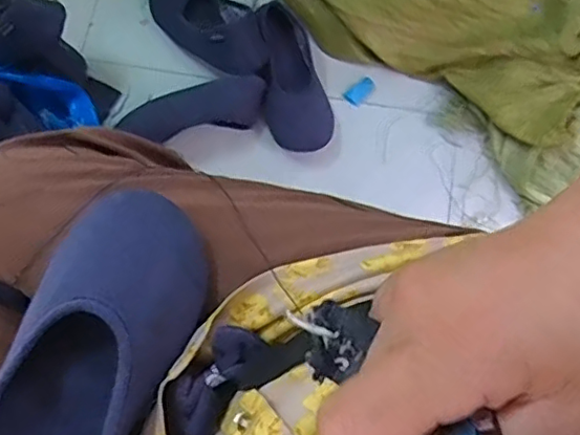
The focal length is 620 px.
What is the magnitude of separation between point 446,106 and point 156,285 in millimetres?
723

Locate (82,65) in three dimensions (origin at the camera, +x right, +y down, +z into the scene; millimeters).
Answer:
(-325, -238, 964)

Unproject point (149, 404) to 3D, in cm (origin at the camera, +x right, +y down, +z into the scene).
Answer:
(-8.1, 10.7, 35.5)

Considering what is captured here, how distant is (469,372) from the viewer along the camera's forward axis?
6.59 inches

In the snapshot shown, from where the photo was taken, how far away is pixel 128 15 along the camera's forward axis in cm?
101.6

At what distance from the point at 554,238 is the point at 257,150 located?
2.492 feet

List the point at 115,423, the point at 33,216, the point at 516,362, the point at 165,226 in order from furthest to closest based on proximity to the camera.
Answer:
the point at 33,216
the point at 165,226
the point at 115,423
the point at 516,362

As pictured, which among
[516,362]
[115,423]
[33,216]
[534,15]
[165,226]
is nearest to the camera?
[516,362]

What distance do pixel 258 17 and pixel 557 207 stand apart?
2.515 ft

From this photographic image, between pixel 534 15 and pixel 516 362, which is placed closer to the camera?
pixel 516 362

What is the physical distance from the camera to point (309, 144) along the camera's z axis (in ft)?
2.99

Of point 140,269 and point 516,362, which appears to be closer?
point 516,362

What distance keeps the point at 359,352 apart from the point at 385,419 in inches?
1.40

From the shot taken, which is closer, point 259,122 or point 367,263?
point 367,263

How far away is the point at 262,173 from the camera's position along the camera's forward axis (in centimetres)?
91.7

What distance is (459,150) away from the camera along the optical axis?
0.96m

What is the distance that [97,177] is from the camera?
0.42m

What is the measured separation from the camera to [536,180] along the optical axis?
36.42 inches

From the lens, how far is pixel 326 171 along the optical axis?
3.069 ft

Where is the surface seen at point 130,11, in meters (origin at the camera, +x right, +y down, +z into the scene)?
(-0.263, -0.341, 1.018)

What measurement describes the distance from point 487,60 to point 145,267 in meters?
0.76

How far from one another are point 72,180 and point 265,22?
0.58 meters

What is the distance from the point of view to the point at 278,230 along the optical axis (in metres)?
0.41
